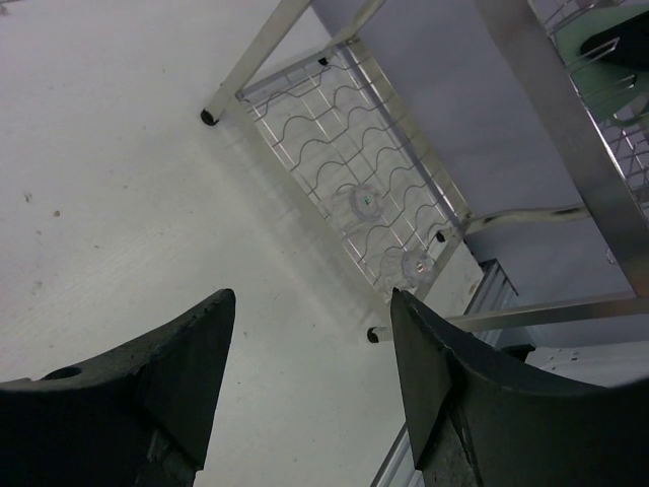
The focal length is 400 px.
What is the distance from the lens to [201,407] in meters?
0.108

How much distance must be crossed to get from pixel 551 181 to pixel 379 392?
45.7 centimetres

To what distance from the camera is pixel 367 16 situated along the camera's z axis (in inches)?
22.58

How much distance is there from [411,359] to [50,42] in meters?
0.505

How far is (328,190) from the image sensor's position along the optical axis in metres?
0.541

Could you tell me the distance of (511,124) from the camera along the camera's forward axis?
0.655m

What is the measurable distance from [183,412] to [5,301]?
0.350 meters

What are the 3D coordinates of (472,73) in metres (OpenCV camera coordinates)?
(0.232, -0.285, 0.645)

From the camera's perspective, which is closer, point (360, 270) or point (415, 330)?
point (415, 330)

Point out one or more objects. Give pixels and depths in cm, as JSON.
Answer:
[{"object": "mint-green mug", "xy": [598, 24], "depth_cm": 28.9}]

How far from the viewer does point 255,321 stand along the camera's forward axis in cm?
48.0

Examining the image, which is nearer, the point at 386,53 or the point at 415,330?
the point at 415,330

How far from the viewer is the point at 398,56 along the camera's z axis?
699 mm

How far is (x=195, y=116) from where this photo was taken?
497mm

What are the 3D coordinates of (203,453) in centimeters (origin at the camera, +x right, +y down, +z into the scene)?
(-3.6, 5.9, 11.2)

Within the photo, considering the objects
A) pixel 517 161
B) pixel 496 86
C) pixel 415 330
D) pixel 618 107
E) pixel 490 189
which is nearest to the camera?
pixel 415 330

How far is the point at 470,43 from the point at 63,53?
1.831ft

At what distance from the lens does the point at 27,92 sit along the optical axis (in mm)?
390
